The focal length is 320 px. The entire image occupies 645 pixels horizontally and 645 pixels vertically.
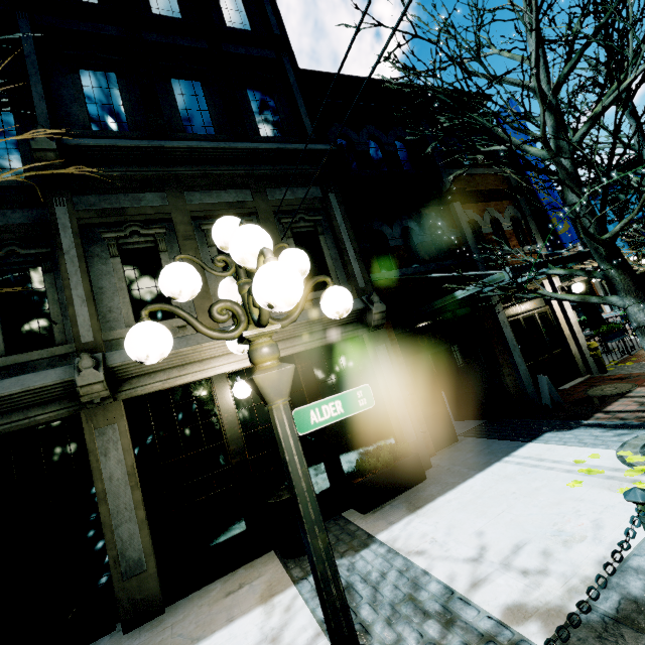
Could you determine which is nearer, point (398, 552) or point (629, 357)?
point (398, 552)

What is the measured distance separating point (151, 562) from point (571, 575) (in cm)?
507

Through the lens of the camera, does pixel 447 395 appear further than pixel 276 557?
Yes

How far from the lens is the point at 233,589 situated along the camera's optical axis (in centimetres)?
451

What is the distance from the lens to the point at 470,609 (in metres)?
3.02

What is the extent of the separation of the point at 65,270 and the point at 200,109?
173 inches

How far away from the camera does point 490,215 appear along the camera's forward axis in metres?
10.0

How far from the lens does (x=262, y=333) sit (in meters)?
2.02

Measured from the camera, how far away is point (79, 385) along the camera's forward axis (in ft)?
14.5

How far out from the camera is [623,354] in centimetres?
1112

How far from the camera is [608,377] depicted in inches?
357

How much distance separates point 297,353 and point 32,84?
6.55 meters

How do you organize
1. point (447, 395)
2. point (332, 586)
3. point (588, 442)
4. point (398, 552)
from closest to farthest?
point (332, 586), point (398, 552), point (588, 442), point (447, 395)

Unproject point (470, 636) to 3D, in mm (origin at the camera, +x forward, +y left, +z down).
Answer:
(2754, -1261, 2681)

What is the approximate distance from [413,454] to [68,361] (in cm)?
615

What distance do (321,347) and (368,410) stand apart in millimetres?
1595

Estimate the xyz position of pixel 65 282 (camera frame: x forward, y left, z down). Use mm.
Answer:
(4984, 3980, -615)

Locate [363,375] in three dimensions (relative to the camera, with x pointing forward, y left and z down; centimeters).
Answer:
(670, -85, 110)

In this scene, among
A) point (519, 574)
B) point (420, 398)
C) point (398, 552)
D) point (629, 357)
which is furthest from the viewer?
point (629, 357)

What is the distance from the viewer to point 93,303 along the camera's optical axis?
16.6 ft

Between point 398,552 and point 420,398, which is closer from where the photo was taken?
point 398,552

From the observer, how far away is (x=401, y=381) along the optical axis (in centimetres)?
680

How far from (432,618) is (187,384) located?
4434 millimetres
